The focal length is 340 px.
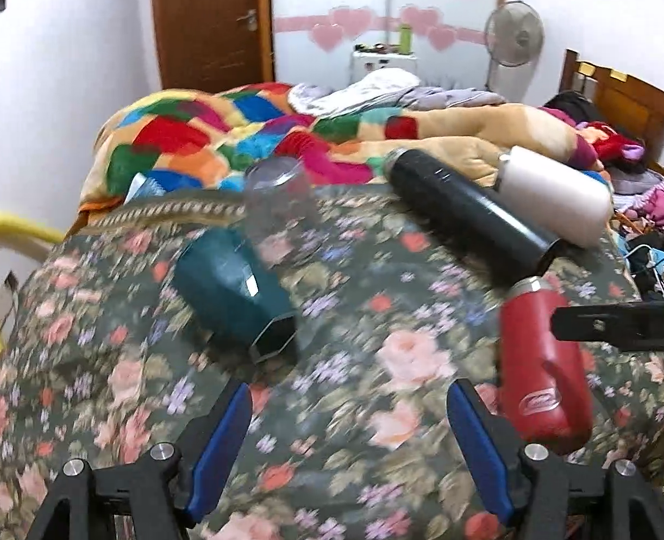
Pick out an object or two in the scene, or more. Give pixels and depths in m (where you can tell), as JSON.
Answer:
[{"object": "clear glass", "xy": [279, 204]}, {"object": "patchwork blanket", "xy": [219, 138], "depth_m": 0.715}, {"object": "black flask", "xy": [469, 217], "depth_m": 0.284}, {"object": "floral cloth", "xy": [350, 492], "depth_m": 0.167}, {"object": "white flask", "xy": [556, 198], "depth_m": 0.293}, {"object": "red flask", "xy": [545, 361], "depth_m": 0.167}]

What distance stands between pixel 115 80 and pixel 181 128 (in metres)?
1.754

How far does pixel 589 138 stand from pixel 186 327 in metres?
1.245

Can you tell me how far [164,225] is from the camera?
50.5 cm

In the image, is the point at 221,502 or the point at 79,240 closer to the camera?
the point at 221,502

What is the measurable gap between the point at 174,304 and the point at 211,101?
767mm

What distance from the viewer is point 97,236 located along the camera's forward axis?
518 mm

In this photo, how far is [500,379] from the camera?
0.216 metres

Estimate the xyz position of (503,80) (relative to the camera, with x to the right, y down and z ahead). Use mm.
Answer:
(1134, -1330, 1801)

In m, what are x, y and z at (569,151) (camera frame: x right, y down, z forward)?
(0.573, -0.308, 0.632)

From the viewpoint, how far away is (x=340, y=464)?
0.181 m

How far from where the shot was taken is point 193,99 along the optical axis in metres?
0.773

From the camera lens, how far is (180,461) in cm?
6.8

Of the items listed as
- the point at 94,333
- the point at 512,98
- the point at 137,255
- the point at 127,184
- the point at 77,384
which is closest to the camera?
the point at 77,384

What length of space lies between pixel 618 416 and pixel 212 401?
0.322 metres

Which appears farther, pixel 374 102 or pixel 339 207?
pixel 374 102

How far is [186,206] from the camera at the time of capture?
0.504 meters

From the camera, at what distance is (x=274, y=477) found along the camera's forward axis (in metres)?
0.175
